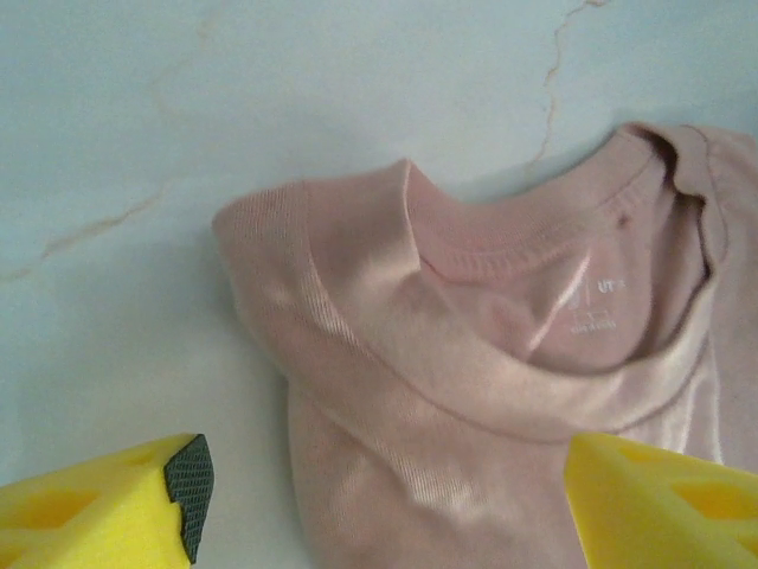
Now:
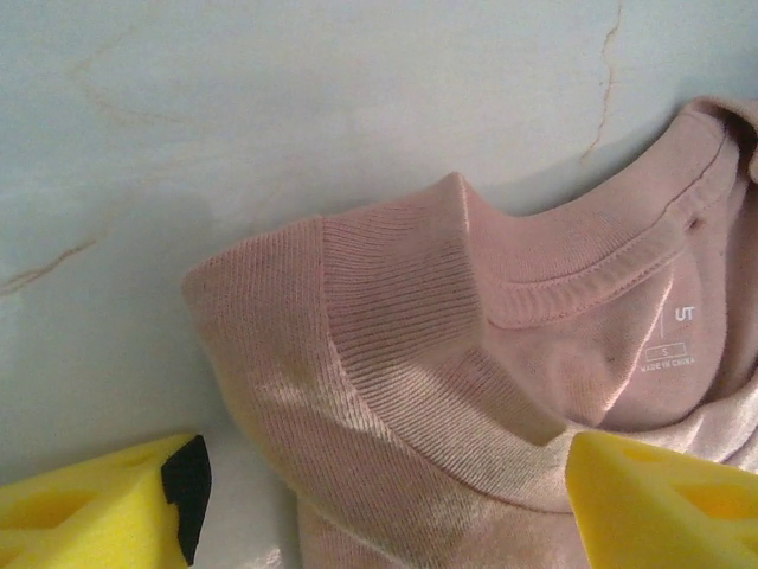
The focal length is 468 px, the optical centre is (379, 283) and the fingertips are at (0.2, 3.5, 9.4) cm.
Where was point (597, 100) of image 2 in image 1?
[541, 122]
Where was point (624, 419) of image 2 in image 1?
[551, 363]
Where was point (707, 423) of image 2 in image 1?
[630, 378]
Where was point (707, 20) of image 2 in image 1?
[636, 64]
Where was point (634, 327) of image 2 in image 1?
[559, 288]
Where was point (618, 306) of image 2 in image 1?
[545, 273]
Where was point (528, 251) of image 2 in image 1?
[472, 227]
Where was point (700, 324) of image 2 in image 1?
[623, 298]
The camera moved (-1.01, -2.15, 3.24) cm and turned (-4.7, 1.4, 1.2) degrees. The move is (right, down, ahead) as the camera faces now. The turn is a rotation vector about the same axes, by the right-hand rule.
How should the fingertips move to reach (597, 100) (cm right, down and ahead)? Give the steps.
In image 1: (541, 122)
Lens distortion: small
Corrected for the turn = (541, 122) rotated by (4.7, -1.4, -1.2) degrees = (529, 76)
Parallax in x = 529 − 597 = -68 px
Pixels from centre = 529 − 379 = 150 px
Depth = (focal length × move right − pixels from centre × move ahead) / parallax = (468 × (-1.01) − 150 × 3.24) / (-68) = (-472.68 − 486) / (-68) = -958.68 / (-68) = 14.1 cm
Right of the camera = (x − centre x) × depth / focal length = (597 − 379) × 14.1 / 468 = 6.6 cm
Down from the camera = (y − centre y) × depth / focal length = (100 − 283) × 14.1 / 468 = -5.5 cm
Offset = (right, down, depth) − fingertips = (6.6, -5.5, 14.1) − (0.2, 3.5, 9.4) = (6.4, -9.0, 4.7) cm
Would the fingertips close on that exact spot? no
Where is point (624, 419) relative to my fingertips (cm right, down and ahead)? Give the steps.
In image 1: (551, 363)
Lens distortion: small
Corrected for the turn = (551, 363) rotated by (4.7, -1.4, -1.2) degrees = (538, 320)
Parallax in y = 320 − 419 = -99 px
Pixels from centre = 320 − 283 = 37 px
Depth = (focal length × move down − pixels from centre × move ahead) / parallax = (468 × (-2.15) − 37 × 3.24) / (-99) = (-1006.2 − 119.88) / (-99) = -1126.08 / (-99) = 11.4 cm
Right of the camera = (x − centre x) × depth / focal length = (624 − 379) × 11.4 / 468 = 6.0 cm
Down from the camera = (y − centre y) × depth / focal length = (419 − 283) × 11.4 / 468 = 3.3 cm
Offset = (right, down, depth) − fingertips = (6.0, 3.3, 11.4) − (0.2, 3.5, 9.4) = (5.8, -0.2, 2.0) cm
Would the fingertips close on that exact spot? no
